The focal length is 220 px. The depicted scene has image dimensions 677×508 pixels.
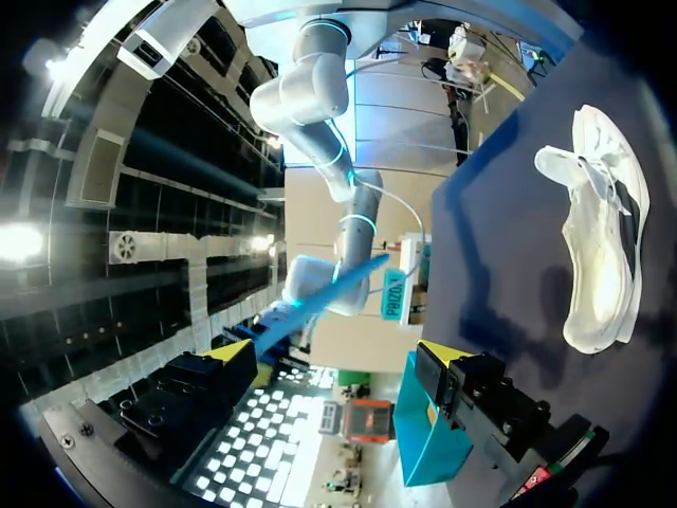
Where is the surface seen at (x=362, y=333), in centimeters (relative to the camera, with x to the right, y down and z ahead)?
(30.8, 89.0, 255.9)

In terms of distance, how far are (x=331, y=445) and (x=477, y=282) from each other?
8.146 meters

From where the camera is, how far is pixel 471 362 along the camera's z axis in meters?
0.069

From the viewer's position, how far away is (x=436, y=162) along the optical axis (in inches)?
77.47

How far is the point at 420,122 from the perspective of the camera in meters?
1.972

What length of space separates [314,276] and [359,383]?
6518mm

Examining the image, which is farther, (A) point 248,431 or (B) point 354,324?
(A) point 248,431

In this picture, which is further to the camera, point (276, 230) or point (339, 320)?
point (276, 230)

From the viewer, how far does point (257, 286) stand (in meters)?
7.955

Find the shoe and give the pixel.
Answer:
[599,269]

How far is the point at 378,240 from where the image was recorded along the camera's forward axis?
7.259ft

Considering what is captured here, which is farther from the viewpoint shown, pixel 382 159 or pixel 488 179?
pixel 382 159

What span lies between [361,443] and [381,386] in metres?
2.219

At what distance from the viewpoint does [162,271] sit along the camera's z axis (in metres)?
4.197

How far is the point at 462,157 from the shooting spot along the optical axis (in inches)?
74.72

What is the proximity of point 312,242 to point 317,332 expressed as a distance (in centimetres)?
110.7

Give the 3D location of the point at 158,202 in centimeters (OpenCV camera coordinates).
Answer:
(-404.7, -128.6, 376.3)

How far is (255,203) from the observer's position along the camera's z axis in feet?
23.408
